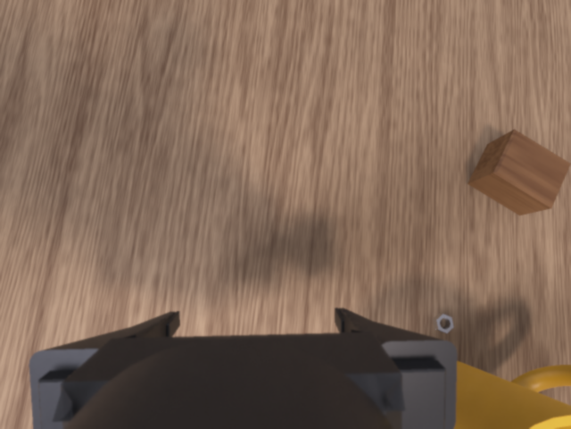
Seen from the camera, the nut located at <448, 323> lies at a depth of 21.4 cm.
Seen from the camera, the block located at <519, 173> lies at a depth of 20.8 cm.
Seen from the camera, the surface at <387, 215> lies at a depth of 22.5 cm.
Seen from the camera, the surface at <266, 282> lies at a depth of 21.0 cm.
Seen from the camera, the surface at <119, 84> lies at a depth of 22.1 cm.
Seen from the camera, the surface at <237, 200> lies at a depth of 21.6 cm.
